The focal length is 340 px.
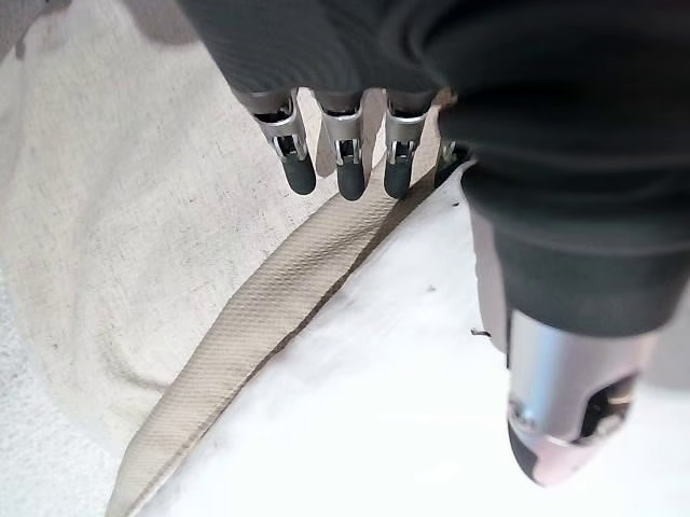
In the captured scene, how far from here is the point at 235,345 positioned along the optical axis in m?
0.19

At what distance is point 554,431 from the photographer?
86 mm

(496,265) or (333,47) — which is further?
(496,265)

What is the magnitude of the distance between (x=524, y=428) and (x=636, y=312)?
4.5 cm

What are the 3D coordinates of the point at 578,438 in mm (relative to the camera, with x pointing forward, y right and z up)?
(86, 57, -41)

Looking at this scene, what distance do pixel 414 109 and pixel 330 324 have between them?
0.331 feet

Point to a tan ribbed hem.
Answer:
(271, 307)

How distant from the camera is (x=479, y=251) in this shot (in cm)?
14.0

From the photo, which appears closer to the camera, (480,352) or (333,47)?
(333,47)

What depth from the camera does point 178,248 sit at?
9.03 inches

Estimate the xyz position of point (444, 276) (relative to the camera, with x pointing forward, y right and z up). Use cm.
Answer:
(15.2, 4.2, 0.1)

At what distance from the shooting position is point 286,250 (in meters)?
0.19

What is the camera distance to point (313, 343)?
0.550 ft

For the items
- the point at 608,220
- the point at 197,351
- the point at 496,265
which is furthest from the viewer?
the point at 197,351

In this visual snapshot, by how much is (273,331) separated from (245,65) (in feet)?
0.44

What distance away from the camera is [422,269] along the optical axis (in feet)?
0.51

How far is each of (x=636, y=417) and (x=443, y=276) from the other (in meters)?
0.10

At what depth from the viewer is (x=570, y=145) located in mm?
48
